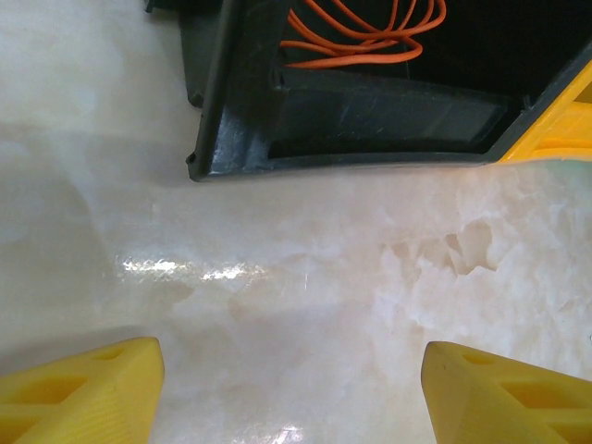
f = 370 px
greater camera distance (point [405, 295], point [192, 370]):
point [405, 295]
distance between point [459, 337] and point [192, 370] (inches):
5
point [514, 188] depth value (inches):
8
